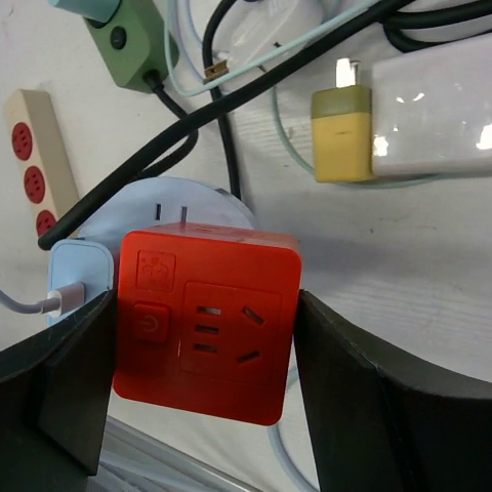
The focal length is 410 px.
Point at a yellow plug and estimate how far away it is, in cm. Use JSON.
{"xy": [340, 133], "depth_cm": 19.0}
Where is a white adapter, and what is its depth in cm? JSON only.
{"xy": [443, 103], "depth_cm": 17.1}
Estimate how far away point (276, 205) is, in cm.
26.4
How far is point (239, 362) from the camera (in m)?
0.129
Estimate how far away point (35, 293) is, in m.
0.488
